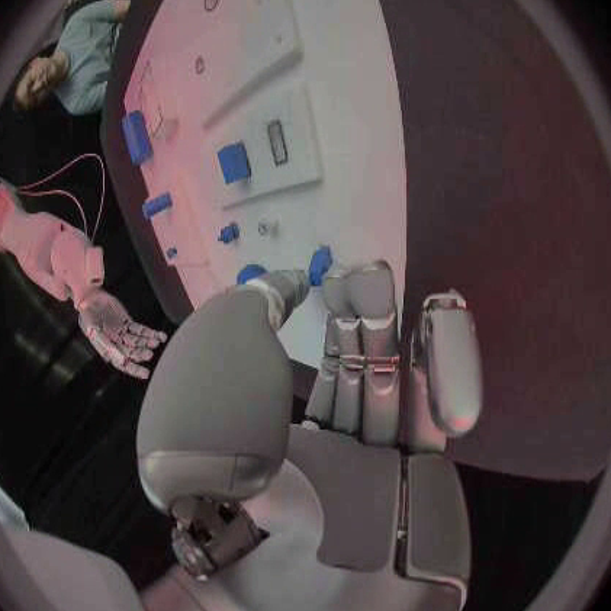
Input: What distance is there between pixel (401,145) and pixel (261,163)?
[A] 95 millimeters
[B] 176 millimeters
Output: A
Input: Camera-to-pixel (347,201) range?
[A] 221 millimeters
[B] 121 millimeters
Output: B
Input: For this photo, is pixel (401,145) or pixel (173,218) closer to the camera?
[A] pixel (401,145)
[B] pixel (173,218)
Output: A
Input: Compare the depth of pixel (344,215) and pixel (187,201). Which is farther?
[A] pixel (344,215)
[B] pixel (187,201)
Output: B
Input: How much distance separates the camera from pixel (171,212)?
[A] 128 millimeters
[B] 72 millimeters
[C] 400 millimeters
[D] 226 millimeters
Output: D
